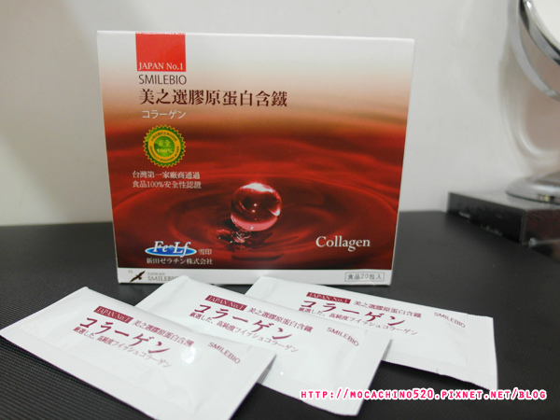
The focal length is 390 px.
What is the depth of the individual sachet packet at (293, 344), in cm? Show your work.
Edge pixels: (137, 305), (375, 373)
Real size ≈ 10.7 cm
Apparent size = sqrt((375 - 137)^2 + (373 - 305)^2) = 248 px
Distance = focal length * real size / apparent size = 390 * 10.7 / 248 = 16.8 cm
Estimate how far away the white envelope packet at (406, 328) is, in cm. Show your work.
Edge pixels: (246, 291), (496, 361)
Real size ≈ 11.9 cm
Apparent size = sqrt((496 - 246)^2 + (361 - 291)^2) = 260 px
Distance = focal length * real size / apparent size = 390 * 11.9 / 260 = 17.9 cm
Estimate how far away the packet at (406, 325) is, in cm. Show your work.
Edge pixels: (245, 293), (497, 362)
Real size ≈ 11.9 cm
Apparent size = sqrt((497 - 245)^2 + (362 - 293)^2) = 261 px
Distance = focal length * real size / apparent size = 390 * 11.9 / 261 = 17.8 cm
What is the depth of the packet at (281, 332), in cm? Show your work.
Edge pixels: (137, 306), (374, 374)
Real size ≈ 10.7 cm
Apparent size = sqrt((374 - 137)^2 + (374 - 306)^2) = 247 px
Distance = focal length * real size / apparent size = 390 * 10.7 / 247 = 16.9 cm
